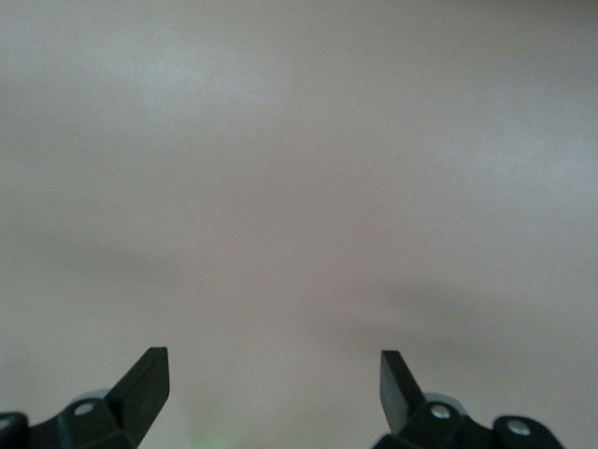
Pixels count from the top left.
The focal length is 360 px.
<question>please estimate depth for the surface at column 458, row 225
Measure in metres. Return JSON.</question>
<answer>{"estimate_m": 0.526}</answer>
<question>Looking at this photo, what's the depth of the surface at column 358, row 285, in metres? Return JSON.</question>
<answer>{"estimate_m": 0.551}</answer>
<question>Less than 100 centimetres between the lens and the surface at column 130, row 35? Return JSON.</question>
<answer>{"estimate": true}</answer>
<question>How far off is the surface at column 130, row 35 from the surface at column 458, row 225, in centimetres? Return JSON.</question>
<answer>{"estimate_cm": 54.3}</answer>
